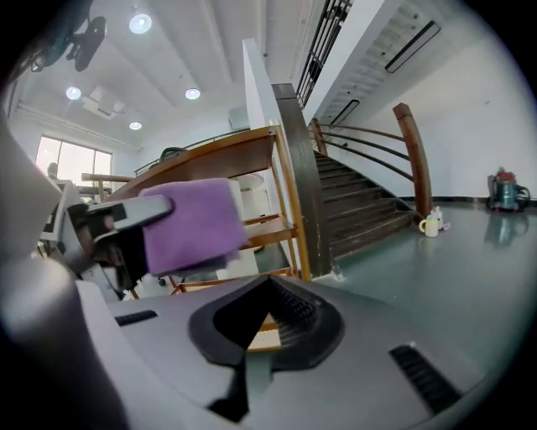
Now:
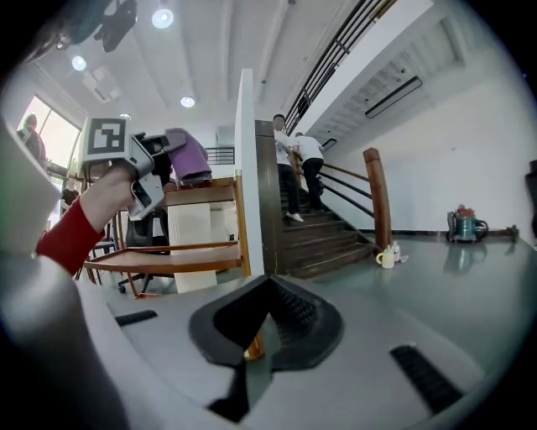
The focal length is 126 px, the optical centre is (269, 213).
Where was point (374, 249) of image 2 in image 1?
[415, 217]
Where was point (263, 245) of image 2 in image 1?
[304, 217]
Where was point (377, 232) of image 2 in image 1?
[418, 197]
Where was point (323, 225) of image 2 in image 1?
[360, 193]
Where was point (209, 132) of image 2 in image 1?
[222, 118]
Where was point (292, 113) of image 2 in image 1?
[304, 80]
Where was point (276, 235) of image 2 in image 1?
[316, 205]
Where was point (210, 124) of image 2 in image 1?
[221, 110]
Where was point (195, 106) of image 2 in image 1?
[201, 96]
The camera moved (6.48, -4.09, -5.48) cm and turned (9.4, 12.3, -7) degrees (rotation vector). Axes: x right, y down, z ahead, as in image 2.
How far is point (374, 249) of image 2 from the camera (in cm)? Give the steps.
Same point in image 1: (415, 217)
Lens distortion: too large to triangulate
Depth: about 116.5 cm
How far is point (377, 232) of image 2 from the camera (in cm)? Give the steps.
Same point in image 1: (418, 197)
Lens distortion: too large to triangulate
Depth: about 113.2 cm
